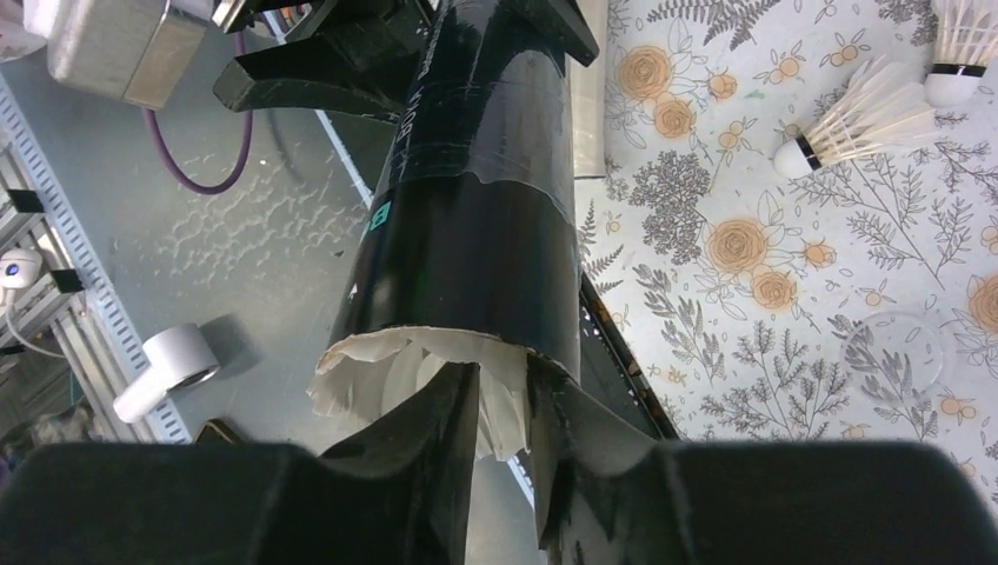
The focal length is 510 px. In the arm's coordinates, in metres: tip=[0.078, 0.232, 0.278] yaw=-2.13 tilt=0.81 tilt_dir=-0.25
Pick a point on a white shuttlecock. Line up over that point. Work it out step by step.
White shuttlecock: at (882, 118)
Going straight down, the gripper lands at: (501, 350)
Offset right in the image ≈ 0.168 m
Offset up in the image ≈ 0.101 m
Image right, in the arm's axes = (cos(yaw), sin(yaw)) = (cos(-2.13), sin(-2.13)) = (-0.531, -0.848)
Image up, in the arm's axes = (-sin(yaw), cos(yaw)) = (0.848, -0.531)
Move = offset right × image right + offset up × image up = 0.168 × (-0.531, -0.848) + 0.101 × (0.848, -0.531) = (-0.004, -0.196) m
New position = tip + move = (0.078, 0.232) + (-0.004, -0.196) = (0.074, 0.036) m
Length of the move = √((-0.004)² + (-0.196)²) = 0.196 m
Lined up to begin with (within 0.02 m)? 0.196 ≥ 0.02, so no
